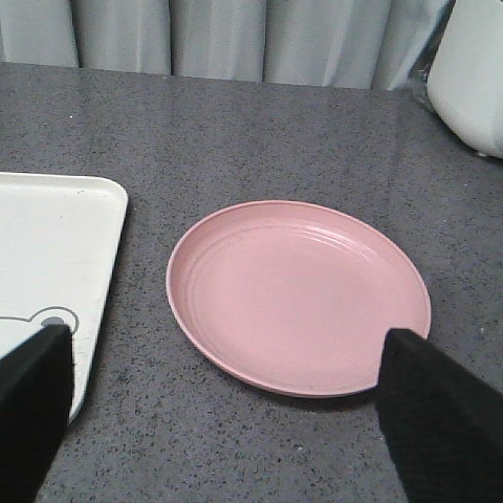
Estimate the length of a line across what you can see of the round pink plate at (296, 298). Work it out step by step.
Actual size ≈ 19.2 cm
Opposite edges: (167, 266), (428, 331)
Size in the image = √((428 − 167)² + (331 − 266)²) = 269 px
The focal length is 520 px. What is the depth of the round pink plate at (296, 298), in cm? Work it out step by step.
Distance = focal length × actual size / size in the image = 520 × 19.2 / 269 = 37.1 cm
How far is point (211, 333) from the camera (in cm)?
37.0
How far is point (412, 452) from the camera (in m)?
0.10
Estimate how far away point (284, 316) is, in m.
0.39
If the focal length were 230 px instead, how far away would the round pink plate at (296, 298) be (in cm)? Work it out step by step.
Distance = focal length × actual size / size in the image = 230 × 19.2 / 269 = 16.4 cm
